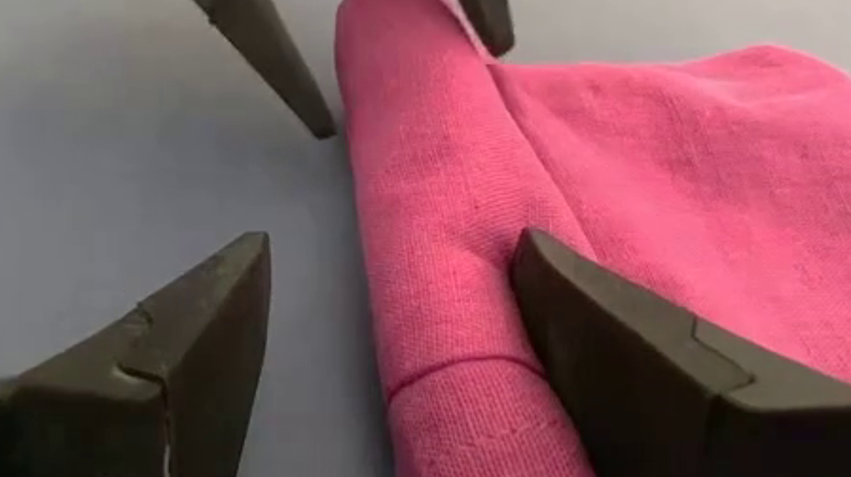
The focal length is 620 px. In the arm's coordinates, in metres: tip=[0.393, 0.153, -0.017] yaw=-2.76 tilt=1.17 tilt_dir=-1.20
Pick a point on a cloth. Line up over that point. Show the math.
Cloth: at (726, 173)
Going straight down, the gripper lands at: (399, 254)
Error right in the image ≈ 0.082 m
Error up in the image ≈ 0.036 m
Image right, in the arm's axes = (cos(yaw), sin(yaw)) = (cos(-2.76), sin(-2.76)) = (-0.928, -0.372)
Image up, in the arm's axes = (-sin(yaw), cos(yaw)) = (0.372, -0.928)
Move = error right × image right + error up × image up = 0.082 × (-0.928, -0.372) + 0.036 × (0.372, -0.928) = (-0.063, -0.064) m
Goal = tip + move = (0.393, 0.153) + (-0.063, -0.064) = (0.330, 0.089) m
Distance to move = √((-0.063)² + (-0.064)²) = 0.090 m
Lined up before moving (within 0.02 m)? 0.090 ≥ 0.02, so no
